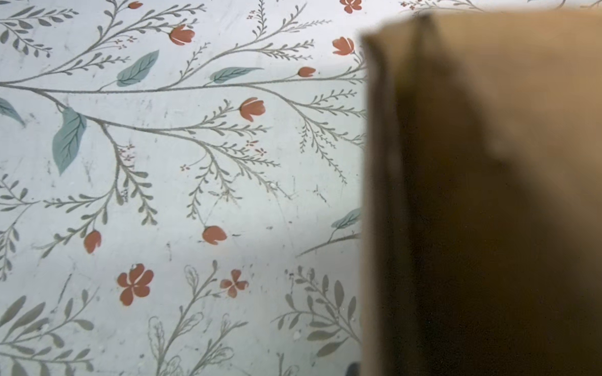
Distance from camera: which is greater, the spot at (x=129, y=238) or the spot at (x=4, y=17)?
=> Between the spot at (x=129, y=238) and the spot at (x=4, y=17), the one lying at greater depth is the spot at (x=4, y=17).
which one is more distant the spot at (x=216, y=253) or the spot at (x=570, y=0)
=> Of the spot at (x=216, y=253) and the spot at (x=570, y=0), the more distant from the viewpoint is the spot at (x=570, y=0).
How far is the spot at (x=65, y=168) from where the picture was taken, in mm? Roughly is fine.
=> The spot at (x=65, y=168) is at a depth of 209 mm.
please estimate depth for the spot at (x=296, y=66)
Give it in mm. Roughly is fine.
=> The estimated depth of the spot at (x=296, y=66) from the camera is 226 mm.
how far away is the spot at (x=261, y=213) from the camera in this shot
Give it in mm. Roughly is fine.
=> In camera coordinates, the spot at (x=261, y=213) has a depth of 187 mm.
